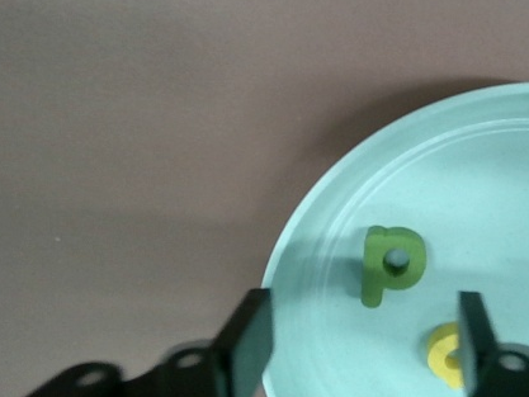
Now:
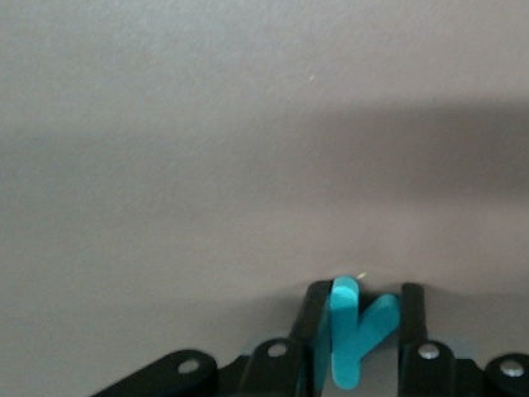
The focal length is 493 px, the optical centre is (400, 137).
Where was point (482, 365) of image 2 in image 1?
on the gripper
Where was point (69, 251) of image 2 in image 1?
out of view
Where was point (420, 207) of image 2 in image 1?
out of view
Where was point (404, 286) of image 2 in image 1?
on the gripper
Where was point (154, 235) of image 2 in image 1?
out of view
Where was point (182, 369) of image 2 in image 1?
on the gripper
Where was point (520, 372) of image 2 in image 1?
on the gripper
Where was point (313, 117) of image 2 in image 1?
out of view
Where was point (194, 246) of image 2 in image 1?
out of view
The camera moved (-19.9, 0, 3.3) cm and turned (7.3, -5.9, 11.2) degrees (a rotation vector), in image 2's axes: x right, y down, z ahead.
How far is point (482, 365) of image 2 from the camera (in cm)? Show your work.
Match in image 1: it moves with the camera, so can't triangulate
Estimated depth ≈ 16.2 cm
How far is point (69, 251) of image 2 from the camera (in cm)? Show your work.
Match in image 1: out of view, so can't triangulate
Estimated depth ≈ 15.9 cm
